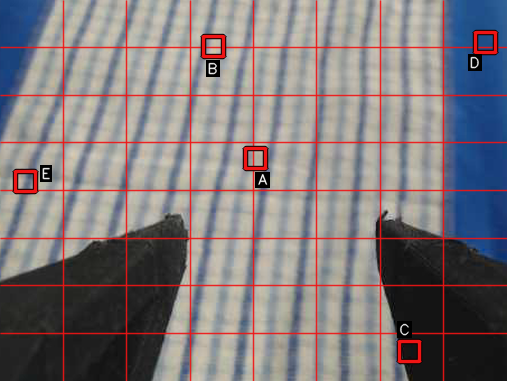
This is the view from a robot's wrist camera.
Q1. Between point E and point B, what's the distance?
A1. 14.1 cm.

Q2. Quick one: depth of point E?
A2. 38.3 cm.

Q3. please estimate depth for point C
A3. 13.9 cm.

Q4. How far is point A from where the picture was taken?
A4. 39.8 cm.

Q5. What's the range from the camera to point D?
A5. 43.8 cm.

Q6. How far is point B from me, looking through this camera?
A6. 44.2 cm.

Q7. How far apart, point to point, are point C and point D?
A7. 34.2 cm.

